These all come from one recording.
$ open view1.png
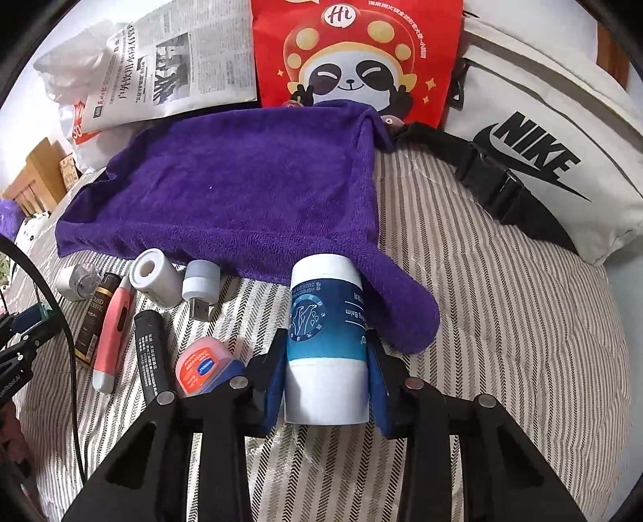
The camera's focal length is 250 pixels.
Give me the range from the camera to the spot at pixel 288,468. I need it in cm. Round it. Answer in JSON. {"value_cm": 9}
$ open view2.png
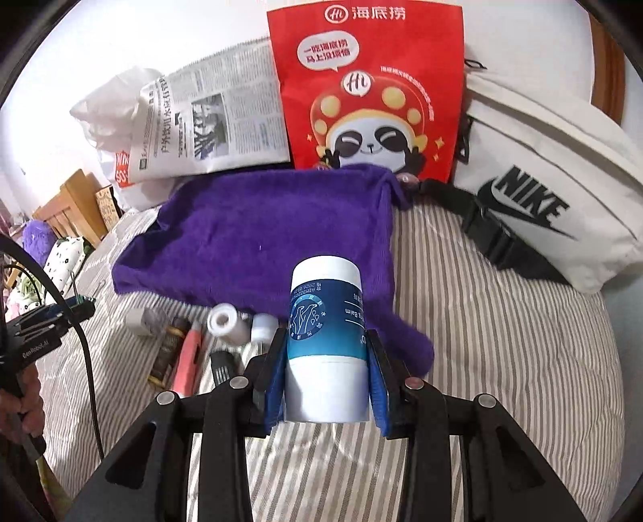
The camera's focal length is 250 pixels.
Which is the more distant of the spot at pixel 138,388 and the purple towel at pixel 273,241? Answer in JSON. {"value": "purple towel at pixel 273,241"}
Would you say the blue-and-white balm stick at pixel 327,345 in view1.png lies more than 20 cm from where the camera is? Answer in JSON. {"value": false}
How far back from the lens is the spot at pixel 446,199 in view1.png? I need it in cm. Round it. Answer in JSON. {"value_cm": 20}
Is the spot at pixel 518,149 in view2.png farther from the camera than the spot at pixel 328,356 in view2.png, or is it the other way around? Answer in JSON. {"value": "spot at pixel 518,149 in view2.png"}
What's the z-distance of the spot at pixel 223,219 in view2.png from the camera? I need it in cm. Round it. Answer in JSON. {"value_cm": 32}
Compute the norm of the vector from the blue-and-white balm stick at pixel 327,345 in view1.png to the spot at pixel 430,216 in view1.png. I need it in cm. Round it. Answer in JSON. {"value_cm": 15}
